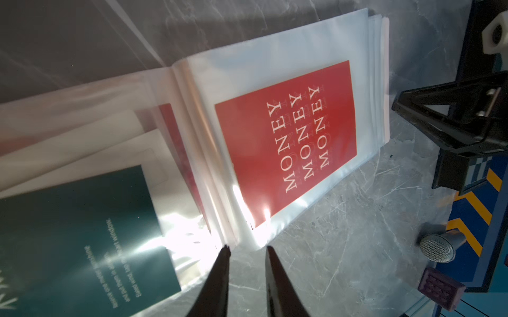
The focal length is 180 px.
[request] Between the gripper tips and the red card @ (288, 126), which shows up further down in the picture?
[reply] the gripper tips
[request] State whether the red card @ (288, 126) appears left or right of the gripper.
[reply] right
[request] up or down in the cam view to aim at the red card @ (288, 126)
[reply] up
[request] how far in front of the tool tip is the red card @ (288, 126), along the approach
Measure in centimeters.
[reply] 7.5 centimeters
